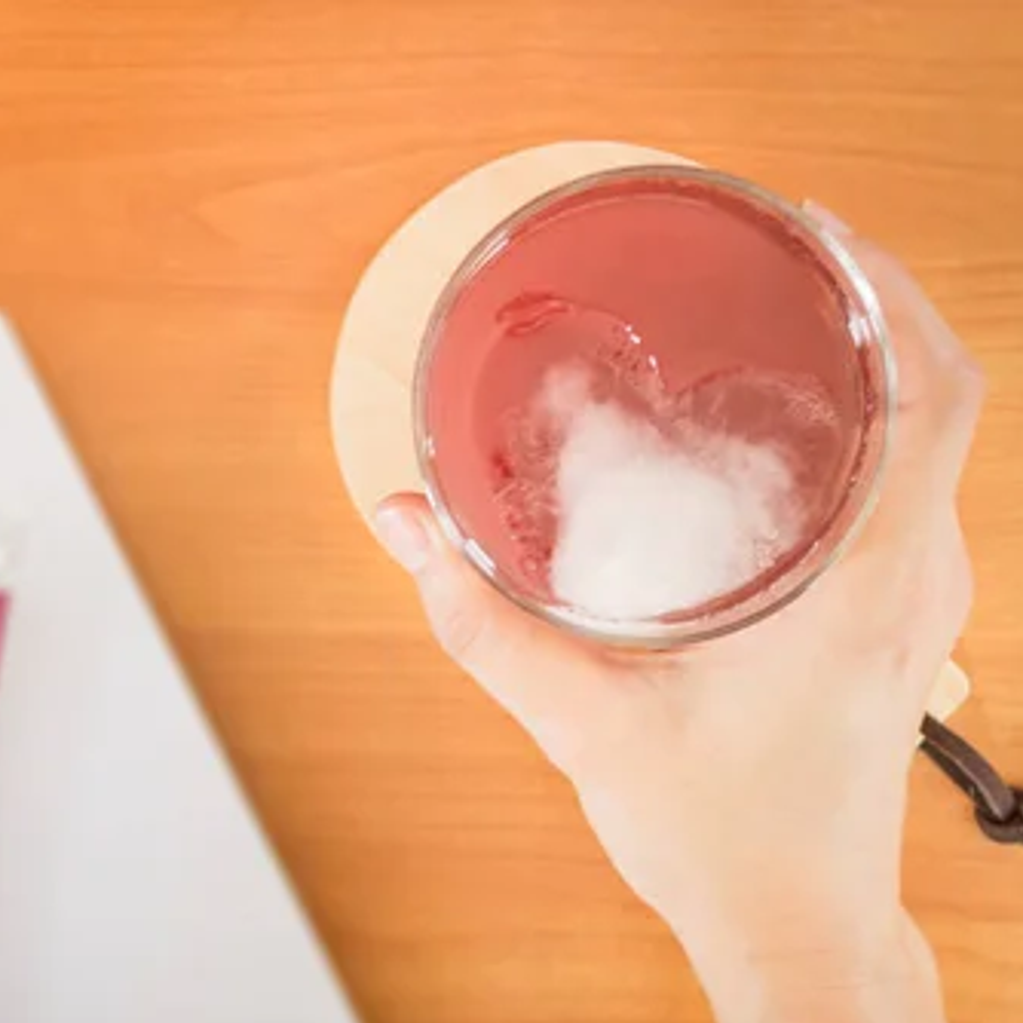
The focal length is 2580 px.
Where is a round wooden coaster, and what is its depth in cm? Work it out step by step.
Position in the image: (411, 301)
Edges: (387, 240), (932, 712)
Size in pixels = √((932 - 387)² + (712 - 240)²) = 721 px
Actual size ≈ 13.9 cm
Depth = focal length · actual size / size in pixels = 2580 · 13.9 / 721 = 49.7 cm
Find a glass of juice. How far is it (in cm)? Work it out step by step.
Position in the image: (653, 405)
Edges: (482, 571), (831, 234)
Size in pixels = √((831 - 482)² + (571 - 234)²) = 485 px
Actual size ≈ 8.6 cm
Depth = focal length · actual size / size in pixels = 2580 · 8.6 / 485 = 45.7 cm
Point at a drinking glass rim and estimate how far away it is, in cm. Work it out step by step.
Position in the image: (859, 482)
Edges: (607, 641), (736, 176)
Size in pixels = √((736 - 607)² + (641 - 176)²) = 483 px
Actual size ≈ 8.6 cm
Depth = focal length · actual size / size in pixels = 2580 · 8.6 / 483 = 45.9 cm
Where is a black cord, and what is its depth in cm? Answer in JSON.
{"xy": [996, 794], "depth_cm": 48.5}
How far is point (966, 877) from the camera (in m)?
0.492
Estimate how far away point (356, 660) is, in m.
0.499
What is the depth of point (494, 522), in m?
0.461
